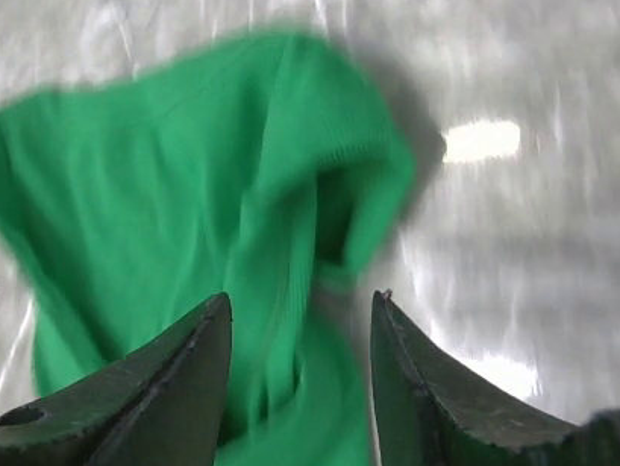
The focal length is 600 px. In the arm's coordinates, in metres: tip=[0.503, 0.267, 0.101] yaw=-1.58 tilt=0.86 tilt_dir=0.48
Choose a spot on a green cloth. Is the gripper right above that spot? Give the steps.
Green cloth: pixel (266, 131)
Spot straight below the gripper: (419, 255)
Error right in the picture ≈ -0.038 m
Error up in the picture ≈ 0.045 m
Picture right, in the arm's axes = (cos(yaw), sin(yaw)) = (cos(-1.58), sin(-1.58)) = (-0.009, -1.000)
Picture up, in the arm's axes = (-sin(yaw), cos(yaw)) = (1.000, -0.009)
Move = error right · picture right + error up · picture up = -0.038 · (-0.009, -1.000) + 0.045 · (1.000, -0.009) = (0.045, 0.038) m
Goal = tip + move = (0.503, 0.267) + (0.045, 0.038) = (0.548, 0.305) m
Distance to move = √(0.045² + 0.038²) = 0.059 m
Lined up (within 0.02 m)? 0.059 ≥ 0.02, so no
